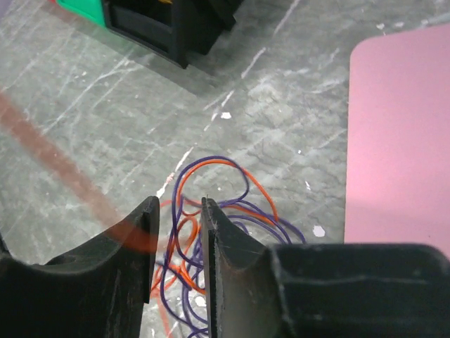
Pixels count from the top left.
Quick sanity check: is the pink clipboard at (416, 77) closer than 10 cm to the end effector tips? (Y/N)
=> N
